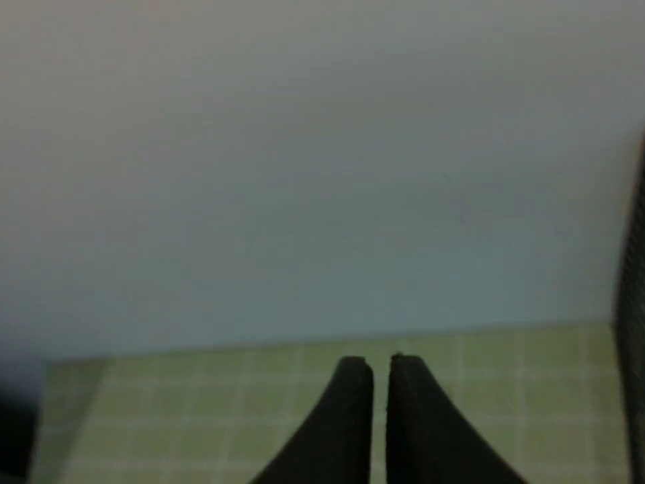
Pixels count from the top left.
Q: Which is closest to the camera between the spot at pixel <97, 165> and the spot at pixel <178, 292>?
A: The spot at pixel <97, 165>.
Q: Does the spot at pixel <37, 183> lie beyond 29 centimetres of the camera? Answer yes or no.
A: Yes.
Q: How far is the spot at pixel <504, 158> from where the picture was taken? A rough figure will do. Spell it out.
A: Thirty-one centimetres.
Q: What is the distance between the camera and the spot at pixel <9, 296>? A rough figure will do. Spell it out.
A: Fifty-three centimetres.
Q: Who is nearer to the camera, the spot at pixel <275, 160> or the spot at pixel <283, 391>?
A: The spot at pixel <275, 160>.
